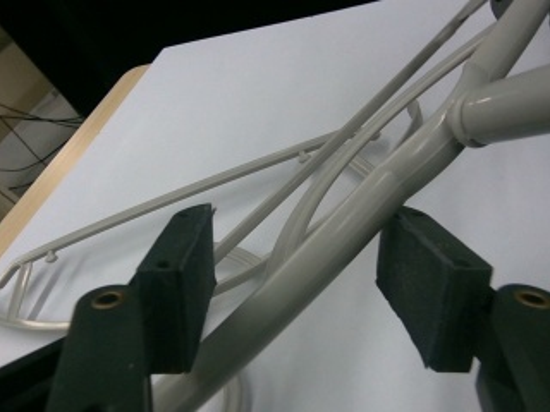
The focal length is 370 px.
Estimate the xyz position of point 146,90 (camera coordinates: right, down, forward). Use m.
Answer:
(-0.176, -0.159, 0.507)

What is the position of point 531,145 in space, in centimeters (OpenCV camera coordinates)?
(17.4, -4.1, 25.4)

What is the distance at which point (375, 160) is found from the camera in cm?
28.8

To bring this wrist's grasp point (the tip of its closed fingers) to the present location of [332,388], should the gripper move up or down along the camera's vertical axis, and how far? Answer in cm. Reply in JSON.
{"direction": "down", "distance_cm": 9.2}

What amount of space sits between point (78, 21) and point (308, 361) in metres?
1.35

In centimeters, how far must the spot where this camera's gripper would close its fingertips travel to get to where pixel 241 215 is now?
19.3

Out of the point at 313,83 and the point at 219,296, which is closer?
the point at 219,296

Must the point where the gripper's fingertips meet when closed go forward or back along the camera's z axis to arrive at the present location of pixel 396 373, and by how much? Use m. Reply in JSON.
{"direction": "forward", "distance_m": 0.083}

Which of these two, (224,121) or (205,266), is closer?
(205,266)

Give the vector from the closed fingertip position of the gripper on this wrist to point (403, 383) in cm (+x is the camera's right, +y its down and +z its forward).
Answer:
(5.8, 8.4, 7.9)

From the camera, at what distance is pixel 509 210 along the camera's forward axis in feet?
0.76

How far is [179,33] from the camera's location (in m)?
1.15

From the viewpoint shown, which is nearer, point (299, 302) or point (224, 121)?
point (299, 302)

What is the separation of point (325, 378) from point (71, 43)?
142.6 cm

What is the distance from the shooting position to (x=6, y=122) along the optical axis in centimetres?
143.1

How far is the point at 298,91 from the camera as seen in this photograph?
0.38 metres

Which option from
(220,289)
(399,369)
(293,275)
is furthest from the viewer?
(220,289)

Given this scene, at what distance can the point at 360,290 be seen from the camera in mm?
231

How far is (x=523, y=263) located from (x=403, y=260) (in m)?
0.16

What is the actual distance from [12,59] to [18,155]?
42.6cm

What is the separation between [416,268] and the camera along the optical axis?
83 millimetres

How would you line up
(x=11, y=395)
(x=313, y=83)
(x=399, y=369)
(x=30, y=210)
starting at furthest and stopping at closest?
1. (x=30, y=210)
2. (x=313, y=83)
3. (x=399, y=369)
4. (x=11, y=395)

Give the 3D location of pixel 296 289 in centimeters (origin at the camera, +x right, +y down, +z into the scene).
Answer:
(0.5, 1.9, 8.7)

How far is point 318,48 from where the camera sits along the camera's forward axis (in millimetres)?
419

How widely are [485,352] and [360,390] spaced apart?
0.14m

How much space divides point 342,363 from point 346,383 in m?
0.01

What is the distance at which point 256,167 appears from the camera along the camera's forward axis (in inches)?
11.85
